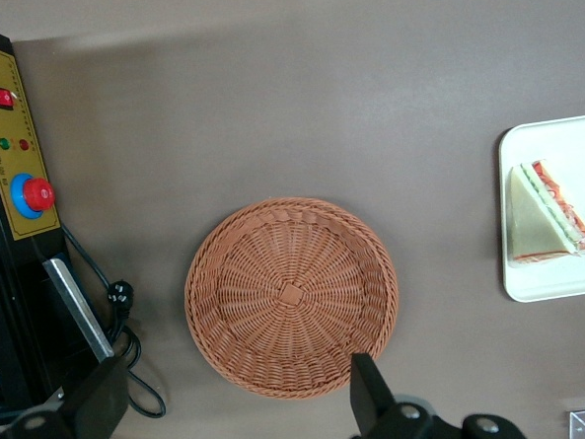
the tray located at (x=551, y=286)/the sandwich located at (x=548, y=212) farther from lens:
The tray
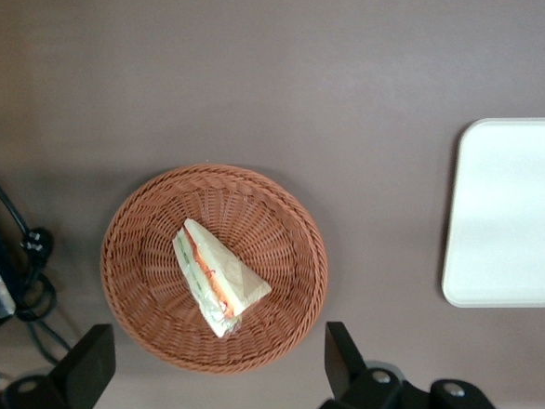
point (x=519, y=209)/the sandwich located at (x=215, y=277) farther from lens:
Point (x=519, y=209)
